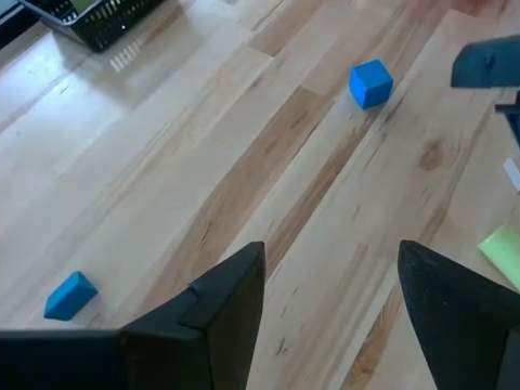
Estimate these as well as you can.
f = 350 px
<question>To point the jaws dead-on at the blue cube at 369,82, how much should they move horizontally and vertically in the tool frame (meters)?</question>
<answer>right: 0.051 m and up: 0.045 m</answer>
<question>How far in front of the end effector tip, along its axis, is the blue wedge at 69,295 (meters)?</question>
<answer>0.125 m</answer>
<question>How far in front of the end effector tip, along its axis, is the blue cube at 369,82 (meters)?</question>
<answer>0.253 m</answer>
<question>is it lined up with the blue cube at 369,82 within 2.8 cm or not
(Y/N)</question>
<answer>N</answer>
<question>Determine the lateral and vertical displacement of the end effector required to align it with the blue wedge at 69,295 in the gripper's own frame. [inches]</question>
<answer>left: 7.4 in and down: 4.1 in</answer>
